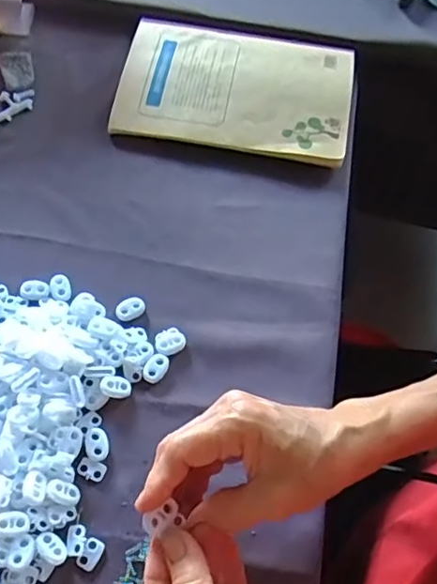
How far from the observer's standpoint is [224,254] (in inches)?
18.52

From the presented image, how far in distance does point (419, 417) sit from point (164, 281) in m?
0.213

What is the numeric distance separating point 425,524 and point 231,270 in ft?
0.743

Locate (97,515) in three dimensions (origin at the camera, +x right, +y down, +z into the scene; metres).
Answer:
(-0.079, 0.146, 0.361)

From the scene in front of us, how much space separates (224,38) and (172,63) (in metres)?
0.060

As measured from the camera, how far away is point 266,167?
0.511 meters

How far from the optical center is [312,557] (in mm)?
354

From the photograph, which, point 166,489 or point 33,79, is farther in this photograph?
point 33,79

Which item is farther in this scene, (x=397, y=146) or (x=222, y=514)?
(x=397, y=146)

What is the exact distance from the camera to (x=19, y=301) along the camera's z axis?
431 mm

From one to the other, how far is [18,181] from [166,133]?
0.444 ft

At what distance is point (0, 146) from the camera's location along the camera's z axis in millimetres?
506

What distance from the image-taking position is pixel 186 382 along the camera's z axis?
411 mm

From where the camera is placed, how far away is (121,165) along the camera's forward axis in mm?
506

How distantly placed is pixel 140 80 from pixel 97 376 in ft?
0.960

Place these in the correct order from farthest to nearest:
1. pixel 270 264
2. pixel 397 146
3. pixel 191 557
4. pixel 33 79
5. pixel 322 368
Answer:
1. pixel 397 146
2. pixel 33 79
3. pixel 270 264
4. pixel 322 368
5. pixel 191 557

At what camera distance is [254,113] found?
1.725 feet

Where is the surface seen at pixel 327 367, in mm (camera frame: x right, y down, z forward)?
(78, 56, 418)

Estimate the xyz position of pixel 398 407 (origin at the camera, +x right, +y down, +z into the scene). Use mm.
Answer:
(102, 67, 331)

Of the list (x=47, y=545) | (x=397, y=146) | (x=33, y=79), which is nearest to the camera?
(x=47, y=545)

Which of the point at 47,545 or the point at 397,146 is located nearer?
the point at 47,545

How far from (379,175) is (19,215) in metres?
0.458

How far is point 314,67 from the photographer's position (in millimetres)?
553
